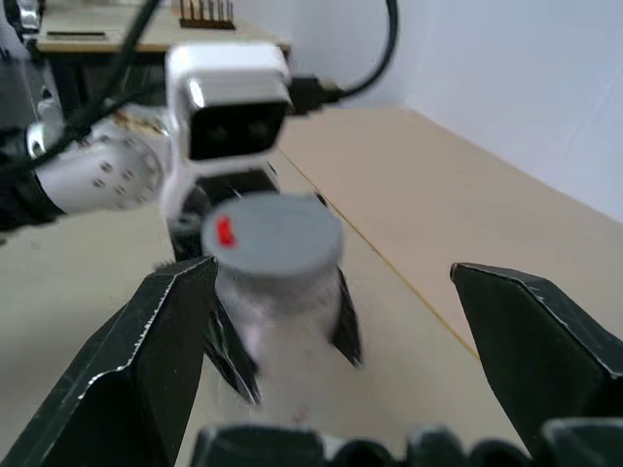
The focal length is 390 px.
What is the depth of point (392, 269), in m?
0.434
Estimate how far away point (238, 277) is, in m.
0.121
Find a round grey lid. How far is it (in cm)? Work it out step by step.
Position in the image: (275, 235)
Endpoints: (201, 235), (341, 235)
Apparent size = 341 − 201 = 140 px
Physical size ≈ 4.8 cm
Depth = focal length × physical size ÷ apparent size = 390 × 4.8 ÷ 140 = 13.4 cm
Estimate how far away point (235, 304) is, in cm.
12.8
